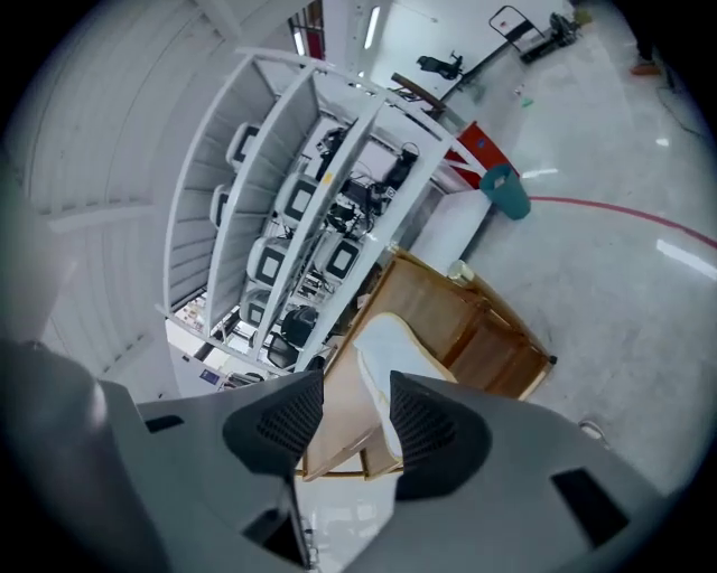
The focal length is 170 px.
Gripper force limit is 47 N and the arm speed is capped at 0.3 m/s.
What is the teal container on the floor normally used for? It looks like a bin, which is normally used for holding trash.
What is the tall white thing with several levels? A storage shelf rack
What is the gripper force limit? 47 N
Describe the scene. A gripper with two dark, ridged fingers points at a brown wooden piece of furniture with a pale cloth-like item on it. Behind it, a white shelf rack holds equipment and several white items with dark square outlines. The shiny grey floor has a red line, and the view is tilted through a fisheye lens.
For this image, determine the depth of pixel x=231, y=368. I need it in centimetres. 379 cm
